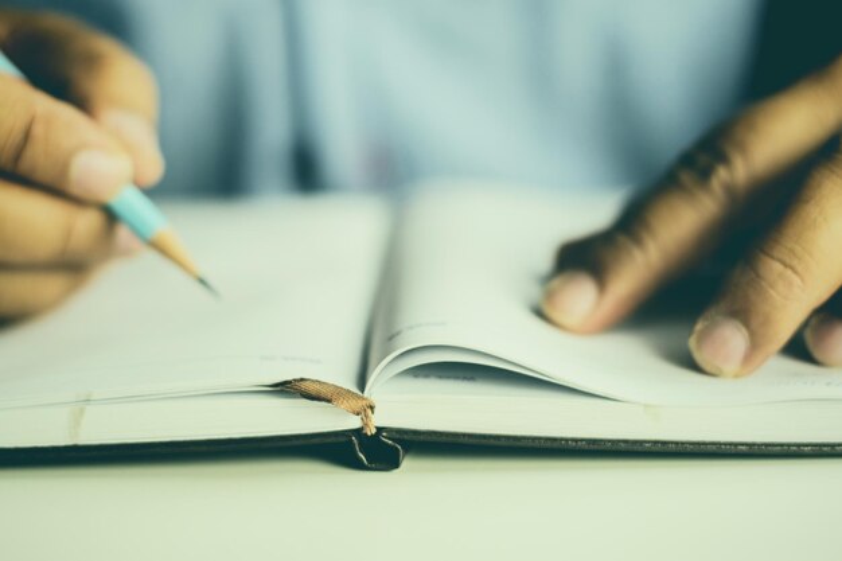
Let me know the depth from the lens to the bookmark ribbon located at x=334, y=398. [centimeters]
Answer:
22.2 centimetres.
